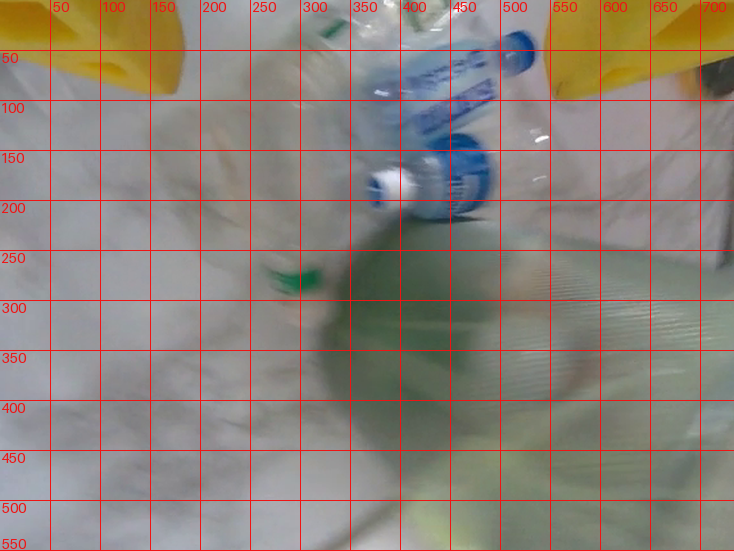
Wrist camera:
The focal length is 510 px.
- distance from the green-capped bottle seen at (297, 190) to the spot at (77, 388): 8 inches
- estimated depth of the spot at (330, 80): 13 inches
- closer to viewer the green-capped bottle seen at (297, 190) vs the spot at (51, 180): the spot at (51, 180)
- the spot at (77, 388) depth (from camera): 13 inches
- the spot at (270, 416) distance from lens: 16 inches
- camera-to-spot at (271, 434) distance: 17 inches
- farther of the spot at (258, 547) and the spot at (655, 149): the spot at (655, 149)
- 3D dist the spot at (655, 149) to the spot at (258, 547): 24 inches
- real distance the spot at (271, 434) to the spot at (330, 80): 11 inches
